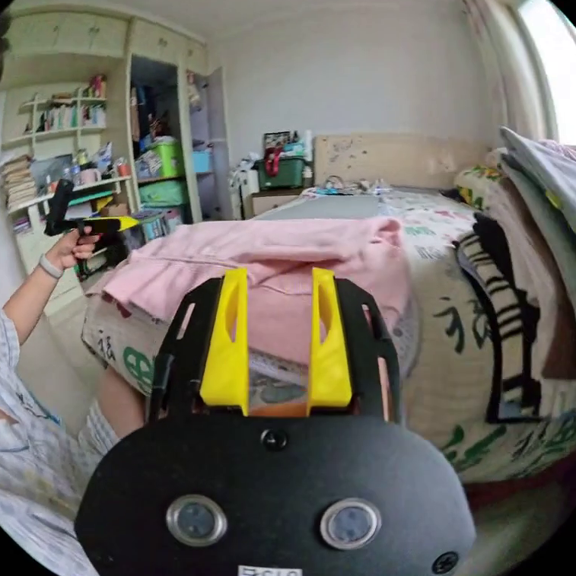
Any idea how far the surface at x=291, y=169 is from the surface at x=354, y=153? Give it in centimeters.
From the surface at x=291, y=169 to the surface at x=354, y=153 it is 75 centimeters.
Tell me by how much the surface at x=205, y=198 is farther from the camera than the surface at x=291, y=169. Give it in centimeters.
The surface at x=205, y=198 is farther from the camera than the surface at x=291, y=169 by 71 centimeters.
Compute the depth of the surface at x=332, y=162 in camera coordinates. Give it in centimeters.
In this image, the depth of the surface at x=332, y=162 is roughly 218 centimeters.
Distance of the surface at x=205, y=198 relative to the surface at x=186, y=147? Give it in centimeters.
The Euclidean distance from the surface at x=186, y=147 to the surface at x=205, y=198 measures 85 centimeters.
Which of the surface at x=418, y=102 and the surface at x=202, y=93 is the camera farther from?
Depth comparison of the surface at x=418, y=102 and the surface at x=202, y=93: the farther is the surface at x=202, y=93.
